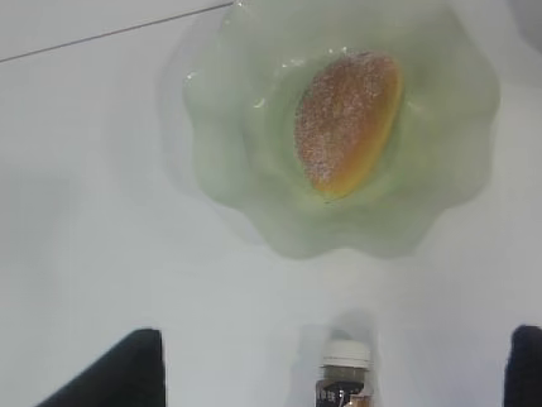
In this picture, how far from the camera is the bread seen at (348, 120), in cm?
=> Looks like 41.1cm.
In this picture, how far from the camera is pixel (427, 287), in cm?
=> Looks like 44.7cm.
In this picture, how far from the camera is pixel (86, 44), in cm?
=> Looks like 51.3cm.
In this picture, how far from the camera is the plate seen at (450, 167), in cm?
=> Looks like 44.0cm.
